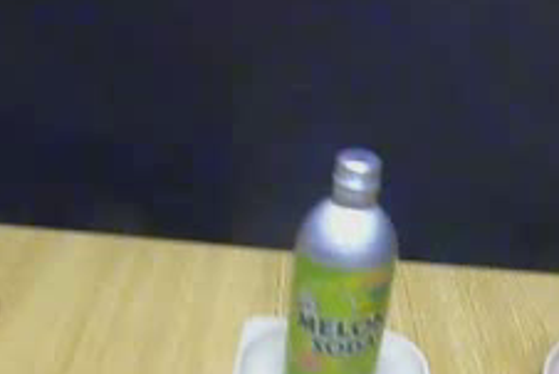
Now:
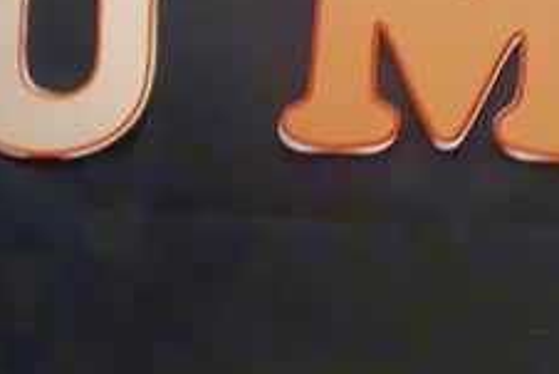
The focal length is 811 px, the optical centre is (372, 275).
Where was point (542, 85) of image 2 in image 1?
out of view
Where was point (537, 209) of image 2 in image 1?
out of view
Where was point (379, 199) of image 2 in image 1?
out of view
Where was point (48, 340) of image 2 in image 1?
out of view
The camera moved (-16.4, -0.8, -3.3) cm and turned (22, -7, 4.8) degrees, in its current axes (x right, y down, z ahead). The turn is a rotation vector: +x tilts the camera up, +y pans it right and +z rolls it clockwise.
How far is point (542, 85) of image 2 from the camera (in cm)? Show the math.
Match in image 1: out of view, so can't triangulate
Depth by eye ≈ 74.0 cm
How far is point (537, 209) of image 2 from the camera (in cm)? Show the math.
Match in image 1: out of view, so can't triangulate
Depth by eye ≈ 76.8 cm
